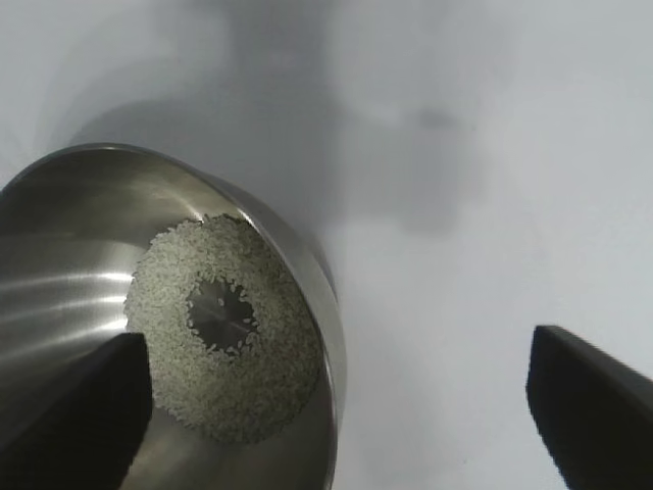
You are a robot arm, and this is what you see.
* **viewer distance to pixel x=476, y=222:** 10.1 inches
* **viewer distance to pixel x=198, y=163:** 12.0 inches
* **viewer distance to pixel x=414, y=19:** 10.3 inches
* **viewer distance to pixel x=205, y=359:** 12.0 inches
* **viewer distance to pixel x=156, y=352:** 12.4 inches
